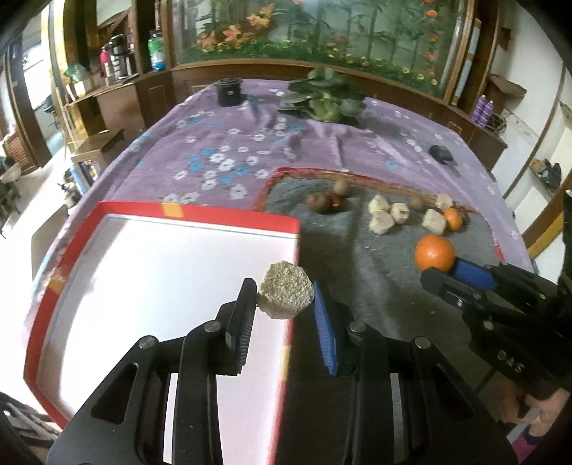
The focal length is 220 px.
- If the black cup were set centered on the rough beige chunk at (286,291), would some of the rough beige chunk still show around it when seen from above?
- no
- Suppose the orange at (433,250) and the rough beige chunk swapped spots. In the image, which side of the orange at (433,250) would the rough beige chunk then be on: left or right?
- right
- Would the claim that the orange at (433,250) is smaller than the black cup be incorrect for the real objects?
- no
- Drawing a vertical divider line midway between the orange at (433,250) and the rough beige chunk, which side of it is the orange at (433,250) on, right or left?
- right
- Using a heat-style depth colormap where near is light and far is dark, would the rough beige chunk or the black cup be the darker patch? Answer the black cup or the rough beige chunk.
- the black cup
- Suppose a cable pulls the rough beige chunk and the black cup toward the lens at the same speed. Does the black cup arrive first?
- no
